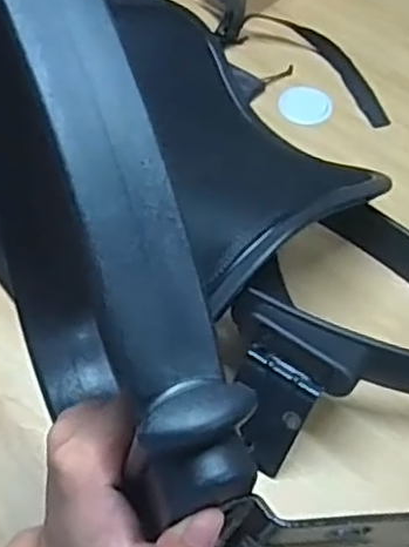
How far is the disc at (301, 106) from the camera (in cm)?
96.0
